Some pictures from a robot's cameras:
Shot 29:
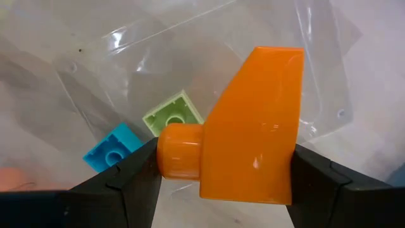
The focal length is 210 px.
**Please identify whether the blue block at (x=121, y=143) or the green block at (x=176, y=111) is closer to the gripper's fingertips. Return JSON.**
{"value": "green block"}

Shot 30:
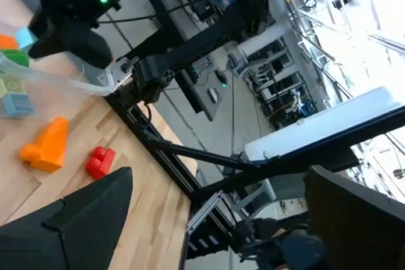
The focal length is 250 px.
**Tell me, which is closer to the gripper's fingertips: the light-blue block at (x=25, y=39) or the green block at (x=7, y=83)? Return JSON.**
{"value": "green block"}

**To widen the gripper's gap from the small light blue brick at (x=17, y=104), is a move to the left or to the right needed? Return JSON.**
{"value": "right"}

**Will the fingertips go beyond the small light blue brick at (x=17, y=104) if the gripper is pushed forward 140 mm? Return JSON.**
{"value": false}

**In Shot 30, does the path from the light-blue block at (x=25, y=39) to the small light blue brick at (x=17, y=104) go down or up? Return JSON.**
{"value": "down"}

